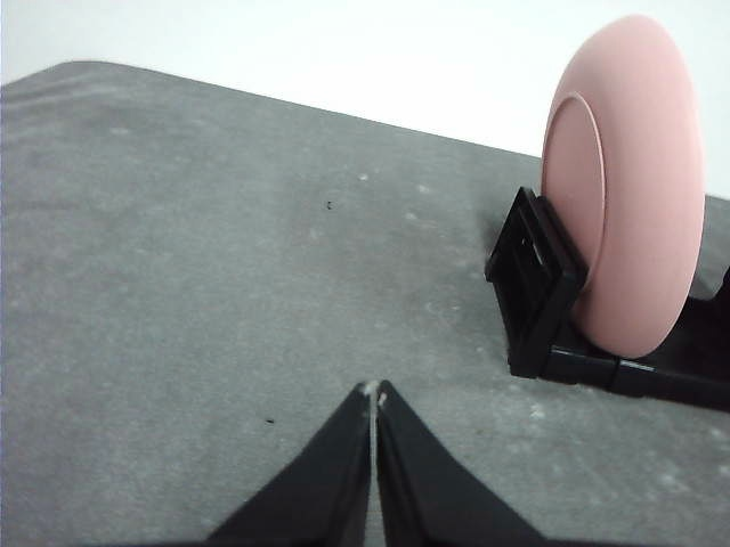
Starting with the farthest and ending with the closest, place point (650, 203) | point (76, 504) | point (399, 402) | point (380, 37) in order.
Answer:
point (380, 37), point (650, 203), point (76, 504), point (399, 402)

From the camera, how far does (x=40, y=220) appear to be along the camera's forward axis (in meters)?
0.354

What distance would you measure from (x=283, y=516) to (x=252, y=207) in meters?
0.381

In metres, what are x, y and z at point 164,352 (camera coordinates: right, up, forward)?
(-0.112, -0.042, 0.278)

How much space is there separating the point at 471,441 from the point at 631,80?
0.196 m

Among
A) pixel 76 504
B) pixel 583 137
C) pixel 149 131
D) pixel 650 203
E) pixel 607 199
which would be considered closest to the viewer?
pixel 76 504

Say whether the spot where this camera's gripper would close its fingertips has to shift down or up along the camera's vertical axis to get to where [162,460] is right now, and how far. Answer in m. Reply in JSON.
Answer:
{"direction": "down", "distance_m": 0.052}

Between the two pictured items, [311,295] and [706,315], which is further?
[706,315]

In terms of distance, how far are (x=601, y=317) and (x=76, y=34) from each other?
716mm

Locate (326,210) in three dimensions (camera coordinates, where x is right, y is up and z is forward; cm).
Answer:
(-4.2, 5.7, 45.9)

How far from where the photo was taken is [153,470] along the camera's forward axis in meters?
0.221

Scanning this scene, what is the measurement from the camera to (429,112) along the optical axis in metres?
0.702

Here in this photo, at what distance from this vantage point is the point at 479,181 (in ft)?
1.974

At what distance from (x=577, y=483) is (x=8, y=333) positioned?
11.84 inches

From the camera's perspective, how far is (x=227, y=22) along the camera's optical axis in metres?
0.654

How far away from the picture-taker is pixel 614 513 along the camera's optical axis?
0.255m

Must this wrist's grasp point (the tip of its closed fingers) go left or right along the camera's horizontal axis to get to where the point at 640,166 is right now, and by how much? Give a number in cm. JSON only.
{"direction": "right", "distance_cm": 12.2}

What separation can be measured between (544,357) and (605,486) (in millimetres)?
79

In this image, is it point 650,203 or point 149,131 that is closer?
point 650,203

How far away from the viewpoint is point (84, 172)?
0.420 meters

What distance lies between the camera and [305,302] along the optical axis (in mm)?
341

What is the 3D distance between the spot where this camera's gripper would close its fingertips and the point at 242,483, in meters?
0.132

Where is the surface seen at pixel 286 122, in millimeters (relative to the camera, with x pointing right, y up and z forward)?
(-106, 184, 630)

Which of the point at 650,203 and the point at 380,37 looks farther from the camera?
the point at 380,37

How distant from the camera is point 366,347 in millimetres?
317

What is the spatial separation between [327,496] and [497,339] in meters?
0.292

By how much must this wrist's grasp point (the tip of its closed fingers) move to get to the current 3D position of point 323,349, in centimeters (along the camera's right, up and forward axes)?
(-3.1, -1.5, 18.3)
